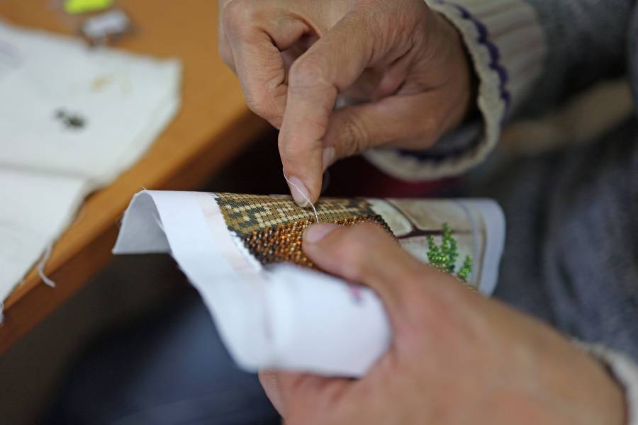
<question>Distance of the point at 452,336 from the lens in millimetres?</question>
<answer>309</answer>
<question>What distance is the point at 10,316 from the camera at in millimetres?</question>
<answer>417</answer>
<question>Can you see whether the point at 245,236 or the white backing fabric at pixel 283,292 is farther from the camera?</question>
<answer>point at 245,236</answer>
